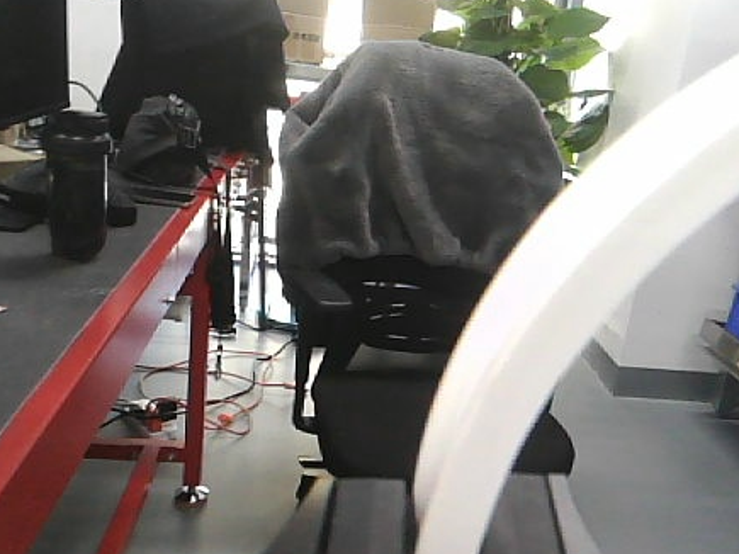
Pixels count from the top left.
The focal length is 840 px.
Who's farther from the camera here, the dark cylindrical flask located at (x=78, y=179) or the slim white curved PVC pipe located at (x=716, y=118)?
The dark cylindrical flask, by depth.

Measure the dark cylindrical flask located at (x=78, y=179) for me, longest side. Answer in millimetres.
Around 210 mm long.

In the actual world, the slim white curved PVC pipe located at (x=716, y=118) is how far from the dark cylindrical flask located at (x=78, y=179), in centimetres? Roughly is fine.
roughly 121 cm

